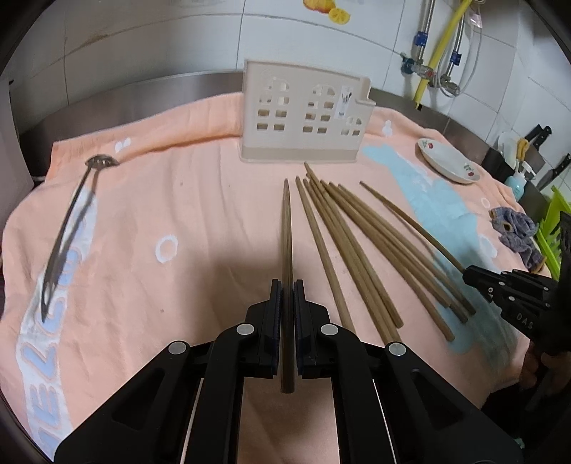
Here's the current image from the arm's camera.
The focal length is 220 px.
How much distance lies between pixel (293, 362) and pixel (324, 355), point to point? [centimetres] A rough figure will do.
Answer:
5
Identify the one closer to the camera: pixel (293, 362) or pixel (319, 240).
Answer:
pixel (293, 362)
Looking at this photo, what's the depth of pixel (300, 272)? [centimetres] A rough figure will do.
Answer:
18
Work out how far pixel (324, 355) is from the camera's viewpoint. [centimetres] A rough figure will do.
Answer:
7
